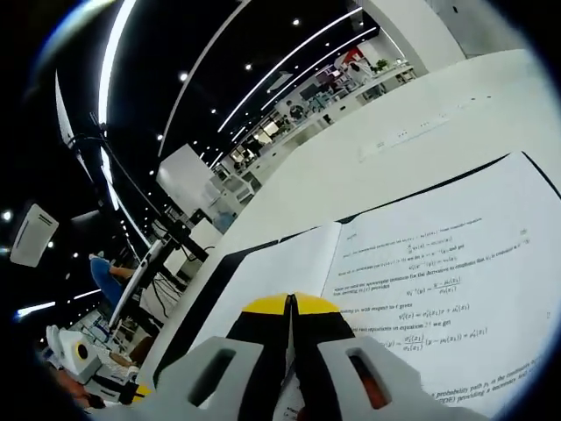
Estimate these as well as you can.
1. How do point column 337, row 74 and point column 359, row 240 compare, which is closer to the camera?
Point column 359, row 240
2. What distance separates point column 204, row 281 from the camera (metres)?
Approx. 0.35m
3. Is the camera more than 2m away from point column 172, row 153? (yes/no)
Yes
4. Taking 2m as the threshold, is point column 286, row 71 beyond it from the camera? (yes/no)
Yes
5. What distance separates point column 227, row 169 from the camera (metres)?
Approx. 4.97m
